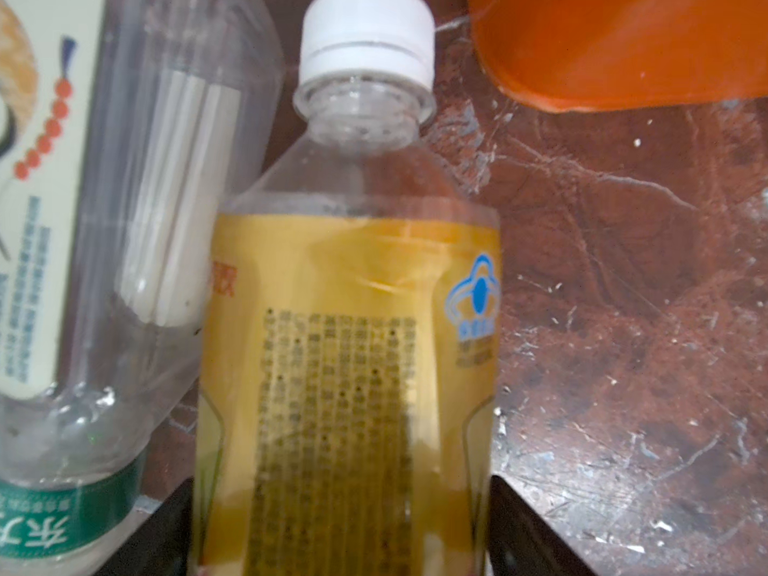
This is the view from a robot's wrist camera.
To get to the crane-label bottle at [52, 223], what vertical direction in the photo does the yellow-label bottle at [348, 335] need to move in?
Up.
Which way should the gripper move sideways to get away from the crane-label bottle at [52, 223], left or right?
Right.
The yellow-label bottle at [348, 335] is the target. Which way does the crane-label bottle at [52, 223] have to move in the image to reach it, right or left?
Right.
